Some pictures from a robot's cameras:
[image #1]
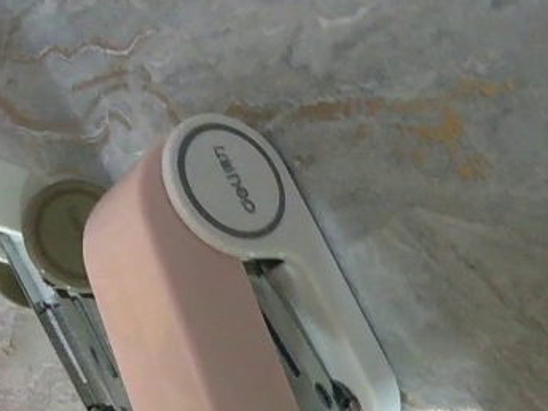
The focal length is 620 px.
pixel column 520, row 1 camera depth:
82 millimetres
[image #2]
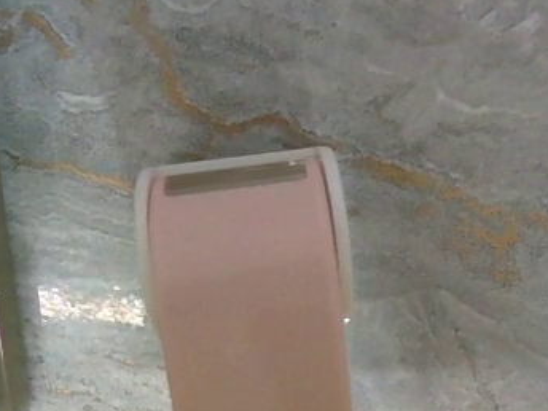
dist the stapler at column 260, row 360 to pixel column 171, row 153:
41 millimetres
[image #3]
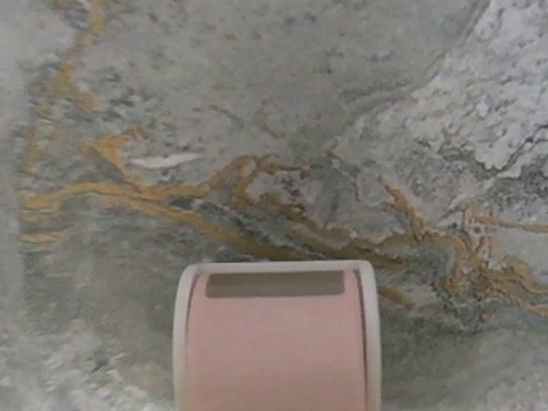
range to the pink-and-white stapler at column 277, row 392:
74 millimetres
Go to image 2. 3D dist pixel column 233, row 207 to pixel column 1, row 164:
47 millimetres
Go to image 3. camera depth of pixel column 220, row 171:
101 millimetres
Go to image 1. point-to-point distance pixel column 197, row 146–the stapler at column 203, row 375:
36 millimetres
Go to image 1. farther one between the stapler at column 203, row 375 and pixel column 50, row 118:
pixel column 50, row 118
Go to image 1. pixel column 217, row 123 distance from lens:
103 millimetres
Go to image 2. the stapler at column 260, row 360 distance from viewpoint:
73 millimetres
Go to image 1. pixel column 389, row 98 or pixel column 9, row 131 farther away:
pixel column 9, row 131
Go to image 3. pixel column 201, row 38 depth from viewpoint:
97 millimetres
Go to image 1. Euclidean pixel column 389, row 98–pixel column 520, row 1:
23 millimetres
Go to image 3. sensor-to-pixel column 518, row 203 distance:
100 millimetres
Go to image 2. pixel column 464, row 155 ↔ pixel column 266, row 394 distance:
51 millimetres
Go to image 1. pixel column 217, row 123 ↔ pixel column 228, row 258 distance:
23 millimetres
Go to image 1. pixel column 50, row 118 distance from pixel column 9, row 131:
24 millimetres
